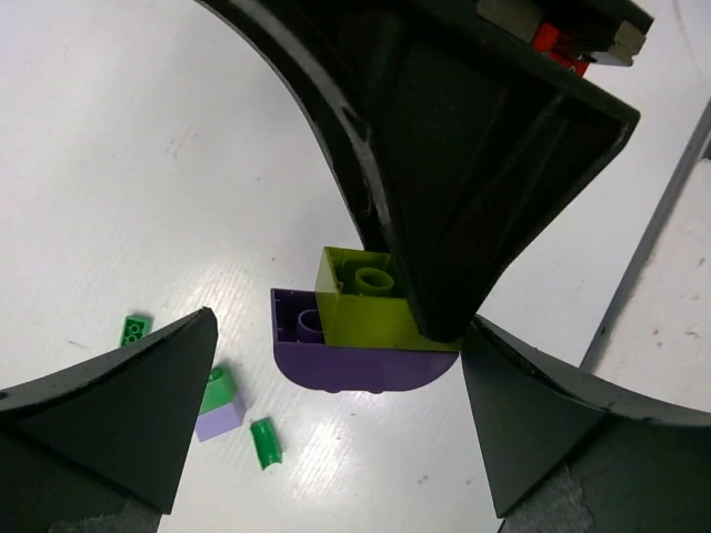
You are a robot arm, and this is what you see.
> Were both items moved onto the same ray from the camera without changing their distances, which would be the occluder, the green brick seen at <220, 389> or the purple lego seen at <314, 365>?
the purple lego
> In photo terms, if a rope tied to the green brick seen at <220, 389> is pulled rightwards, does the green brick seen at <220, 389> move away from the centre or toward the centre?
toward the centre
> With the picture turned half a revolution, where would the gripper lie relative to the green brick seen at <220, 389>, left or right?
left
